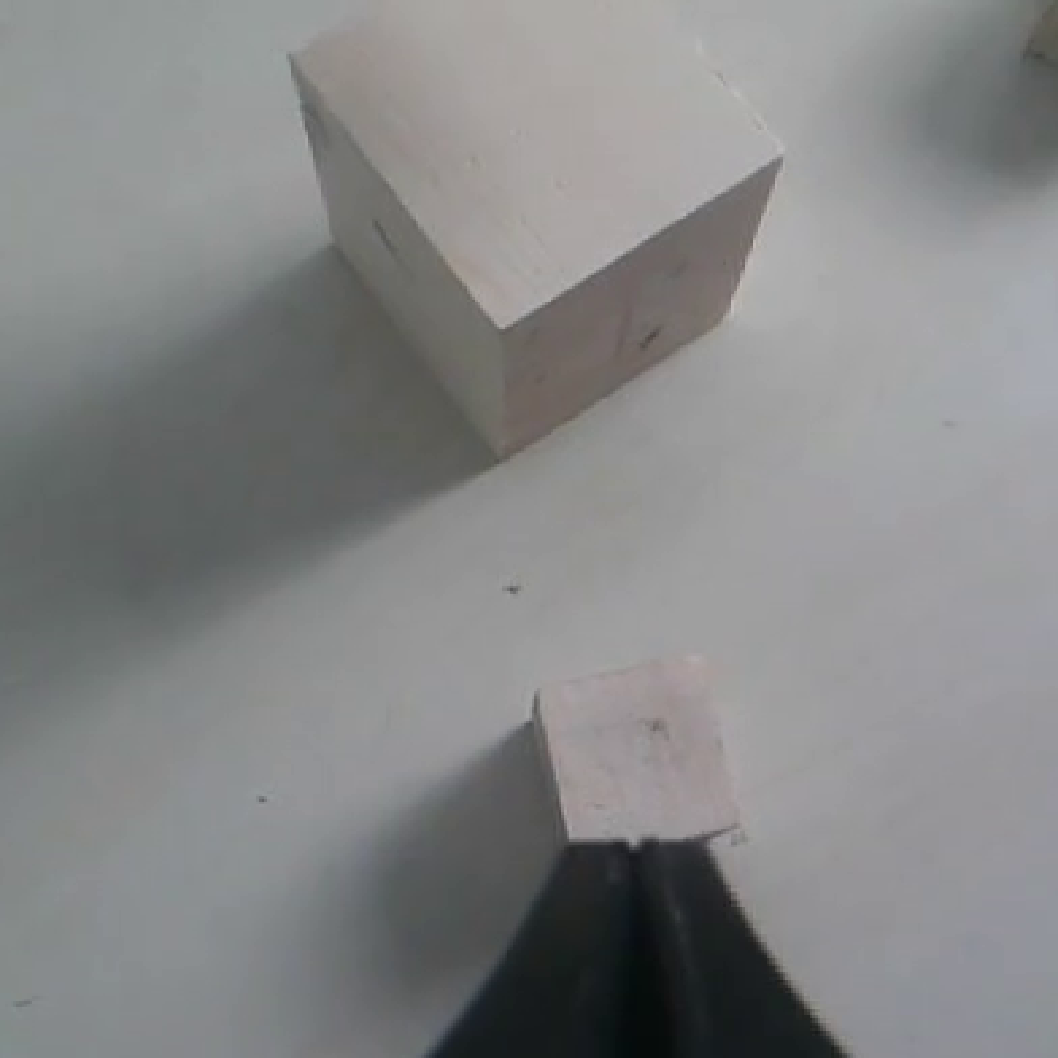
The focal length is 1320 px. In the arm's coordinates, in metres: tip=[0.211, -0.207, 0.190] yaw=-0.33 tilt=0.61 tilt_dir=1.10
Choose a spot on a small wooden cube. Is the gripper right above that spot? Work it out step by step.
Small wooden cube: pixel (632, 754)
Where the gripper would land: (547, 923)
Offset right in the picture ≈ 0.017 m
Offset up in the picture ≈ 0.037 m
Picture right, in the arm's axes = (cos(yaw), sin(yaw)) = (cos(-0.33), sin(-0.33)) = (0.946, -0.324)
Picture up, in the arm's axes = (-sin(yaw), cos(yaw)) = (0.324, 0.946)
Move = offset right × picture right + offset up × picture up = 0.017 × (0.946, -0.324) + 0.037 × (0.324, 0.946) = (0.028, 0.029) m
New position = tip + move = (0.211, -0.207) + (0.028, 0.029) = (0.239, -0.178) m
Length of the move = √(0.028² + 0.029²) = 0.040 m
Lined up (within 0.02 m)? 0.040 ≥ 0.02, so no
